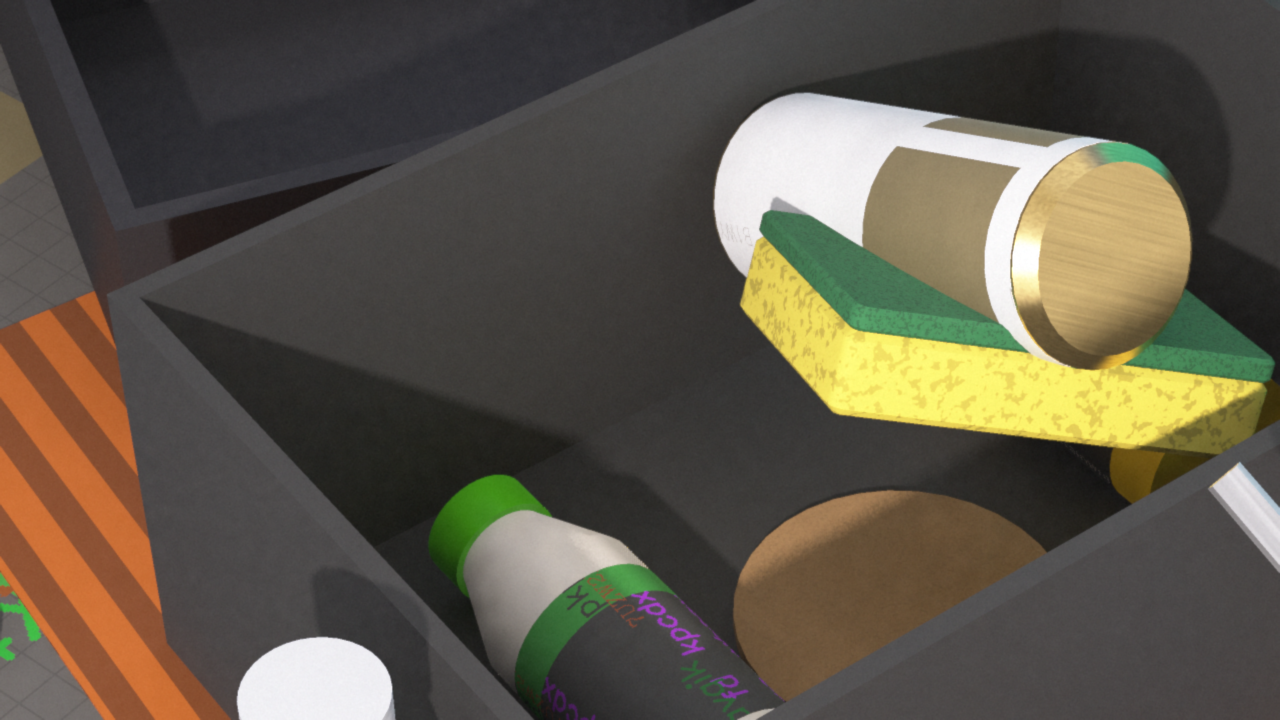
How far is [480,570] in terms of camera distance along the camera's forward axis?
0.798 meters

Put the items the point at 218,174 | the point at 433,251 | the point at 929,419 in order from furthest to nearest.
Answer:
the point at 218,174, the point at 433,251, the point at 929,419

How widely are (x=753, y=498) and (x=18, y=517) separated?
198 mm

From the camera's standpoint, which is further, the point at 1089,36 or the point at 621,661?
the point at 1089,36

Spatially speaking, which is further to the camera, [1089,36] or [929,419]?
[1089,36]

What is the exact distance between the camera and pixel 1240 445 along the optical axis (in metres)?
0.705

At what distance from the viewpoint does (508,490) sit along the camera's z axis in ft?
2.667

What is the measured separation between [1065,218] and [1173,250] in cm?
3.4

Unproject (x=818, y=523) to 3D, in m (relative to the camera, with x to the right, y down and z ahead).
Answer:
(0.047, 0.043, 0.848)

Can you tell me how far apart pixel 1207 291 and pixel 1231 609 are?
183mm

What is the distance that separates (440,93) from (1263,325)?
26.8cm

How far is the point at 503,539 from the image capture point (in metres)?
0.798

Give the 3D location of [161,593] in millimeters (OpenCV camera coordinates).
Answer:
(-121, 59, 815)

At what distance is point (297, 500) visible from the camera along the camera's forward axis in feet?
2.287

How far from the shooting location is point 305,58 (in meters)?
1.008

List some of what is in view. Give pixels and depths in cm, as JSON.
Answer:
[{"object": "sponge", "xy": [976, 363], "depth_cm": 73.9}, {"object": "can", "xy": [975, 216], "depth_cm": 73.8}]

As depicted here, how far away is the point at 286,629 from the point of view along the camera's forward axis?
74.1cm

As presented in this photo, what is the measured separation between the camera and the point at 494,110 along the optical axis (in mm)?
987
